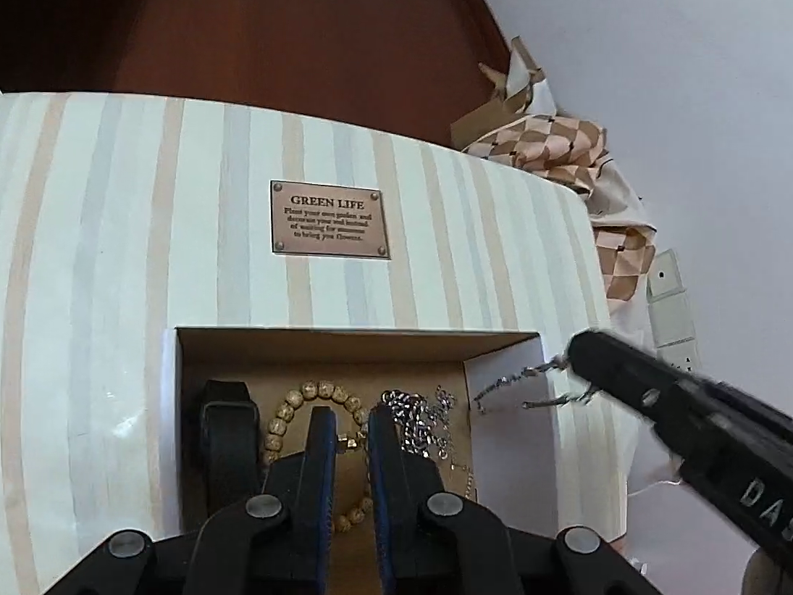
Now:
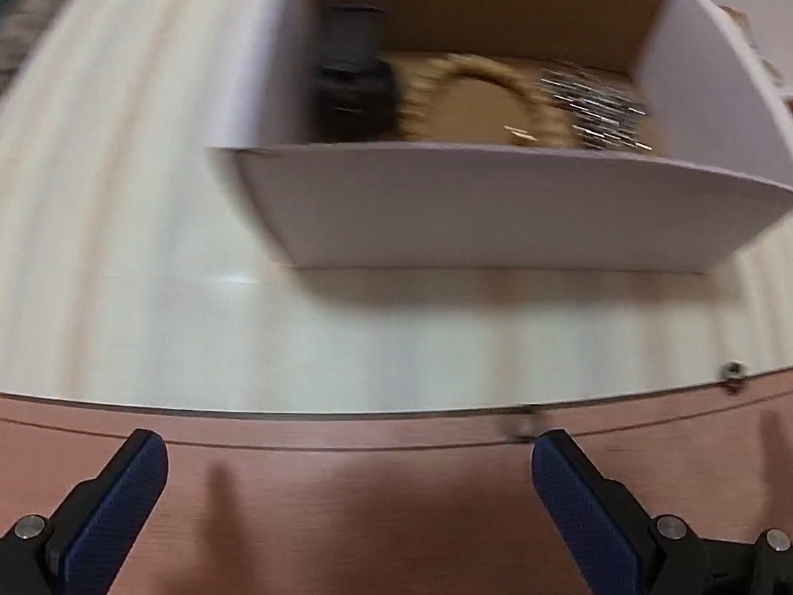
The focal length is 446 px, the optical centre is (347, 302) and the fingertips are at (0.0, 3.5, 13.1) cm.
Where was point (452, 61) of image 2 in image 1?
[304, 393]
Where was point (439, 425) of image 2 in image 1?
out of view
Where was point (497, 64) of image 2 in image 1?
[342, 388]
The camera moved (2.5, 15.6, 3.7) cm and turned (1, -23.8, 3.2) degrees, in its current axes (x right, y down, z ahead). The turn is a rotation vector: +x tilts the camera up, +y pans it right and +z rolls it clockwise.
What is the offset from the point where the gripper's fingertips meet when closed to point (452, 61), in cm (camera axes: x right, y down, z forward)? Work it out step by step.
Match in image 1: (304, 393)
Lens distortion: too large to triangulate
Estimated depth ≈ 17.8 cm
Right of the camera ≈ 4.8 cm
Down from the camera ≈ -11.0 cm
Offset = (right, down, depth) - fingertips = (4.8, -11.0, 17.8) - (0.0, 3.5, 13.1) = (4.8, -14.5, 4.7) cm
Would closing now pinch that exact spot? no
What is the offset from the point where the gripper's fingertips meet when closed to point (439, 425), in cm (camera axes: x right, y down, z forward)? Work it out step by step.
Match in image 1: out of view, so can't triangulate
Estimated depth ≈ 13.8 cm
Right of the camera ≈ 3.0 cm
Down from the camera ≈ 4.0 cm
Offset = (right, down, depth) - fingertips = (3.0, 4.0, 13.8) - (0.0, 3.5, 13.1) = (3.0, 0.5, 0.7) cm
Would closing now pinch that exact spot? maybe
